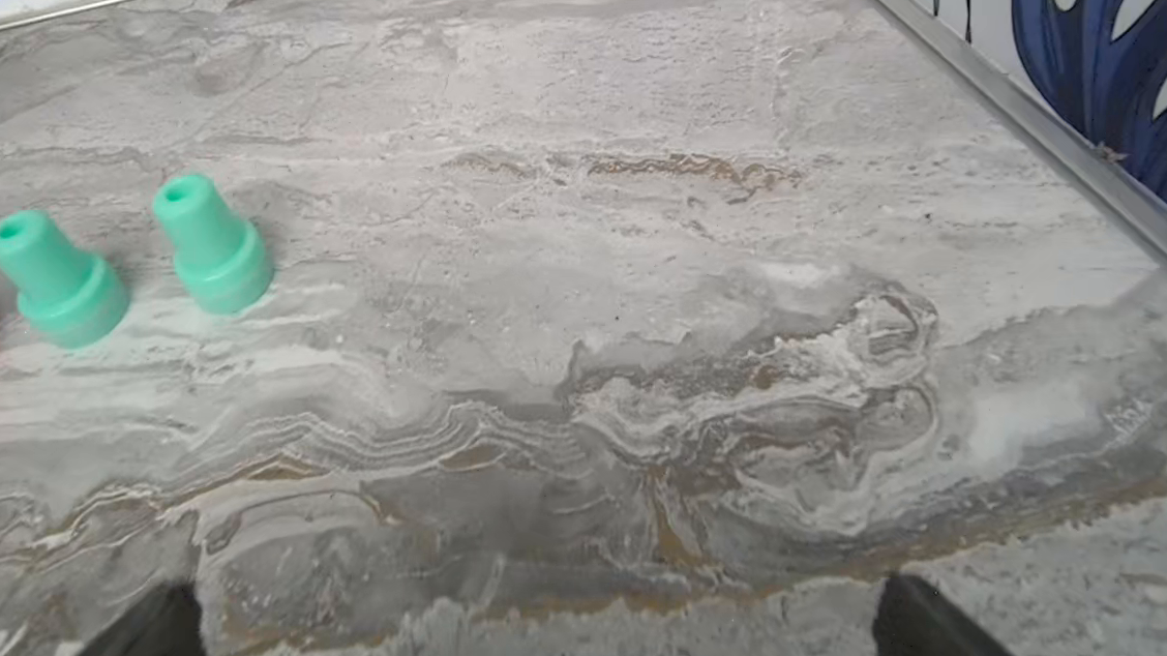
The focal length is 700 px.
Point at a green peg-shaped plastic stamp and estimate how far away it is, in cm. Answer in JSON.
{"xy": [220, 249], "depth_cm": 21.0}
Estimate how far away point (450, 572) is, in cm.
16.4
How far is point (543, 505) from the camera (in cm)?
17.2
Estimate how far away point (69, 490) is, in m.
0.187
